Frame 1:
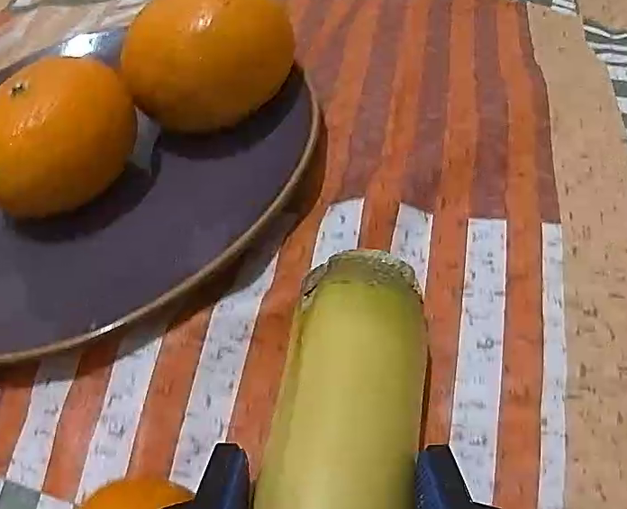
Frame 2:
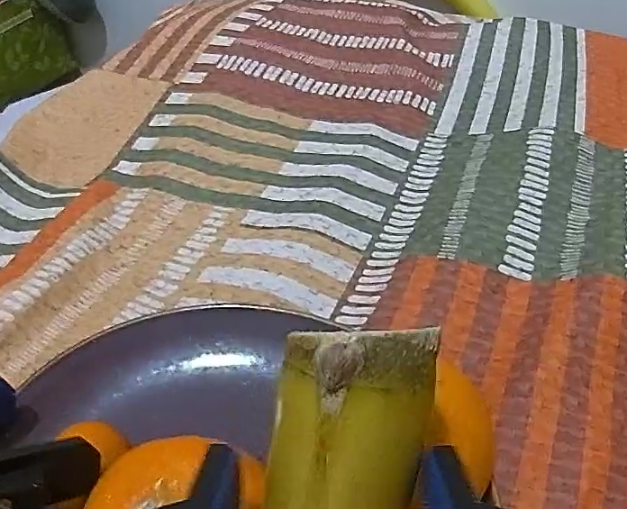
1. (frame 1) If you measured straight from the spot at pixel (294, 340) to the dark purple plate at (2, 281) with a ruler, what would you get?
117 millimeters
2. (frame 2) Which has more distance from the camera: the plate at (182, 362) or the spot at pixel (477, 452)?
The plate at (182, 362)
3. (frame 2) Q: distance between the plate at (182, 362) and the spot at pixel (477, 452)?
126 millimeters
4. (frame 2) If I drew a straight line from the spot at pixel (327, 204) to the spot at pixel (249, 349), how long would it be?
119 millimeters
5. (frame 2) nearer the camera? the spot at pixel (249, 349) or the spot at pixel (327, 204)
The spot at pixel (249, 349)
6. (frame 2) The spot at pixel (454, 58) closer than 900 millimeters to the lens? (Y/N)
Y
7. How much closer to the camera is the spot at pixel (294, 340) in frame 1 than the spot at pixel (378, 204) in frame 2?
190 millimeters
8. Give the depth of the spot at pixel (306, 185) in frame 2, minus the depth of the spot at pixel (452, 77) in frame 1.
103 millimeters
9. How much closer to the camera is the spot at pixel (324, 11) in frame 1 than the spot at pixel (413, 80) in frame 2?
118 millimeters
